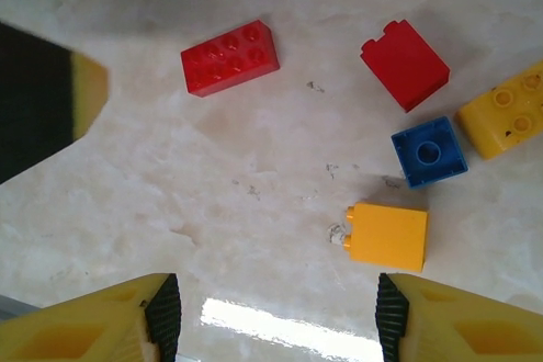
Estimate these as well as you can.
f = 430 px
**Question:** To carry something from the red lego at (399, 58) over to the yellow lego at (538, 99), which direction in the camera image does the arm travel, left or right?
**Answer:** Right.

**Question:** Would pushing the yellow lego at (538, 99) to the right, as seen from the camera, move it toward the red lego at (399, 58)?
**Answer:** No.

